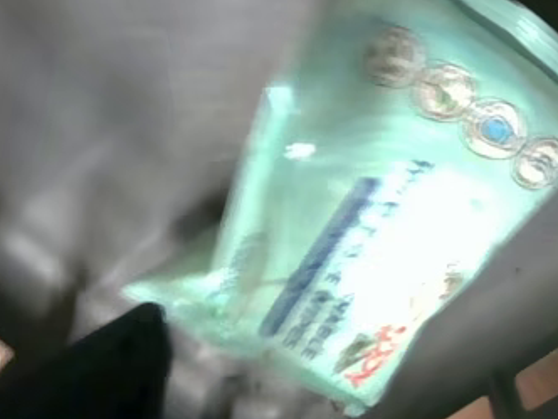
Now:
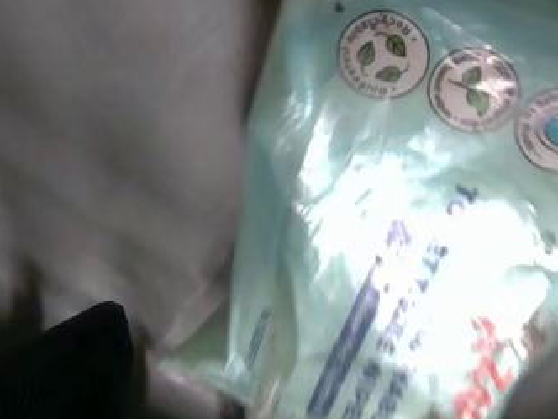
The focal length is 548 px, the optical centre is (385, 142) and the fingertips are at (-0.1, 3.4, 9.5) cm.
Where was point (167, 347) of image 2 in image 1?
[105, 290]
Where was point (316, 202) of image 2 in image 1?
[312, 155]
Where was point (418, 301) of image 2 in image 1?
[366, 243]
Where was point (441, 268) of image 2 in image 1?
[392, 219]
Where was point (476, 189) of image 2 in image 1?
[428, 162]
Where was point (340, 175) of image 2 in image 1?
[334, 137]
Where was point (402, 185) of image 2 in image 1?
[377, 151]
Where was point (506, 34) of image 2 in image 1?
[473, 60]
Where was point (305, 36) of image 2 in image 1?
[343, 34]
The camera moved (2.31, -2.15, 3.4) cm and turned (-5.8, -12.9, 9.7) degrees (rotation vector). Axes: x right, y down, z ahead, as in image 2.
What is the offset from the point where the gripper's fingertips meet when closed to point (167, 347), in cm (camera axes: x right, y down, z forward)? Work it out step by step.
Same point in image 1: (105, 290)
Lens distortion: small
Without the rotation = (105, 290) rotated by (5.8, 12.9, -9.7) degrees = (272, 253)
Disparity in x = 272 - 167 = 105 px
Pixels from centre = 272 - 385 = -113 px
Depth = (focal length * move right - pixels from centre * move ahead) / disparity = (548 * 2.31 - (-113) * 3.4) / 105 = (1265.88 - (-384.2)) / 105 = 1650.08 / 105 = 15.7 cm
Right of the camera = (x - centre x) * depth / focal length = (167 - 385) * 15.7 / 548 = -6.2 cm
Down from the camera = (y - centre y) * depth / focal length = (347 - 142) * 15.7 / 548 = 5.9 cm
Offset = (right, down, depth) - fingertips = (-6.2, 5.9, 15.7) - (-0.1, 3.4, 9.5) = (-6.1, 2.5, 6.2) cm
Would the fingertips close on that exact spot? no
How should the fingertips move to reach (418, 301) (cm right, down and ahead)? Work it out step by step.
Same point in image 1: (366, 243)
Lens distortion: small
Without the rotation = (366, 243) rotated by (5.8, 12.9, -9.7) degrees = (502, 179)
Disparity in y = 179 - 301 = -122 px
Pixels from centre = 179 - 142 = 37 px
Depth = (focal length * move down - pixels from centre * move ahead) / disparity = (548 * (-2.15) - 37 * 3.4) / (-122) = (-1178.2 - 125.8) / (-122) = -1304 / (-122) = 10.7 cm
Right of the camera = (x - centre x) * depth / focal length = (418 - 385) * 10.7 / 548 = 0.6 cm
Down from the camera = (y - centre y) * depth / focal length = (301 - 142) * 10.7 / 548 = 3.1 cm
Offset = (right, down, depth) - fingertips = (0.6, 3.1, 10.7) - (-0.1, 3.4, 9.5) = (0.7, -0.3, 1.2) cm
Would the fingertips close on that exact spot? maybe
